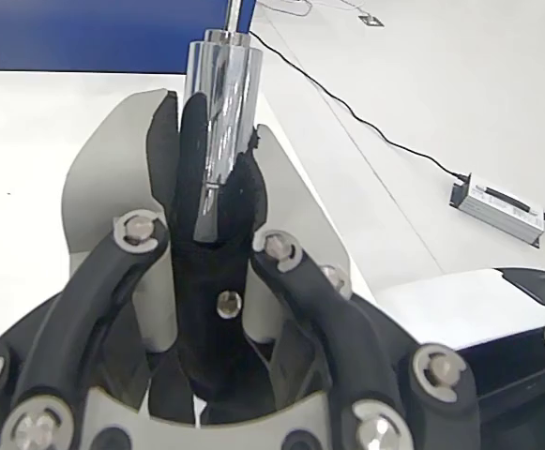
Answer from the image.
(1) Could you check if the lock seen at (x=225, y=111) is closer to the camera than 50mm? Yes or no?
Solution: No.
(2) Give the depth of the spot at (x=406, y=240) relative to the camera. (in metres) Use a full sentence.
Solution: The spot at (x=406, y=240) lies at roughly 1.464m from the camera.
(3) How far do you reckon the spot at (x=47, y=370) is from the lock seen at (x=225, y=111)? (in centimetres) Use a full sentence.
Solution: Between the spot at (x=47, y=370) and the lock seen at (x=225, y=111), the distance is 7.3cm.
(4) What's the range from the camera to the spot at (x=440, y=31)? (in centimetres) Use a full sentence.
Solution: From the lens, the spot at (x=440, y=31) is about 267.2cm away.
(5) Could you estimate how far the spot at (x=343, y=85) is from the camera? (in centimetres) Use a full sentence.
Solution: From the viewpoint of this photo, the spot at (x=343, y=85) is 200.5cm away.
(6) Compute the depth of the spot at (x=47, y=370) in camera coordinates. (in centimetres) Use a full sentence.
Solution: The distance between the lens and the spot at (x=47, y=370) is 6.6cm.
